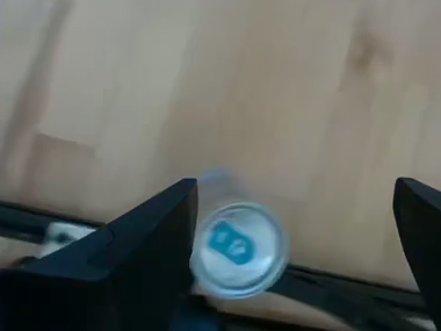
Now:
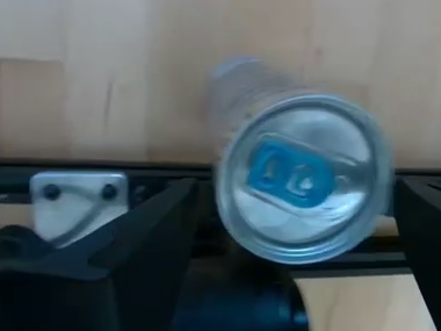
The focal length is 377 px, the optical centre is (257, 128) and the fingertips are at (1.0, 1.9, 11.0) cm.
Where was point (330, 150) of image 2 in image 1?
[254, 234]
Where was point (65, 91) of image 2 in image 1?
[91, 168]
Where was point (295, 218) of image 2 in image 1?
[232, 270]
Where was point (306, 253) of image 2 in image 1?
[238, 293]
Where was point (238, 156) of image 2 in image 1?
[206, 228]
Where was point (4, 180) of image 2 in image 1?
[27, 222]
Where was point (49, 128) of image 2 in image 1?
[72, 191]
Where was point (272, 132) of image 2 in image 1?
[225, 219]
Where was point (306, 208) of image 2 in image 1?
[239, 265]
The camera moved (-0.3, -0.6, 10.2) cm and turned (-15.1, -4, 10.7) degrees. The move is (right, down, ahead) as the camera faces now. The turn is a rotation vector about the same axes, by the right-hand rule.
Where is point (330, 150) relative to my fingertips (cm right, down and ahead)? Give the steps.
Same point in image 1: (254, 234)
Lens distortion: small
Corrected for the turn = (254, 234) rotated by (15.1, 4, -10.7) degrees = (290, 129)
Shift in x = 290 - 330 = -40 px
Pixels from centre = 290 - 257 = 33 px
Depth = (focal length * move right - pixels from centre * move ahead) / shift = (377 * (-0.3) - 33 * 10.2) / (-40) = (-113.1 - 336.6) / (-40) = -449.7 / (-40) = 11.2 cm
Right of the camera = (x - centre x) * depth / focal length = (330 - 257) * 11.2 / 377 = 2.2 cm
Down from the camera = (y - centre y) * depth / focal length = (150 - 128) * 11.2 / 377 = 0.7 cm
Offset = (right, down, depth) - fingertips = (2.2, 0.7, 11.2) - (1.0, 1.9, 11.0) = (1.2, -1.2, 0.2) cm
Would the fingertips close on that exact spot? maybe
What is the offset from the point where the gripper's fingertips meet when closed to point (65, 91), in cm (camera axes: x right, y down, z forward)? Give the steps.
Same point in image 1: (91, 168)
Lens distortion: small
Corrected for the turn = (91, 168) rotated by (15.1, 4, -10.7) degrees = (123, 96)
Shift in x = 123 - 65 = 58 px
Pixels from centre = 123 - 257 = -134 px
Depth = (focal length * move right - pixels from centre * move ahead) / shift = (377 * (-0.3) - (-134) * 10.2) / 58 = (-113.1 - (-1366.8)) / 58 = 1253.7 / 58 = 21.6 cm
Right of the camera ~ -11.1 cm
Down from the camera ~ -2.1 cm
Offset = (right, down, depth) - fingertips = (-11.1, -2.1, 21.6) - (1.0, 1.9, 11.0) = (-12.1, -4.0, 10.6) cm
Would the fingertips close on that exact spot? no
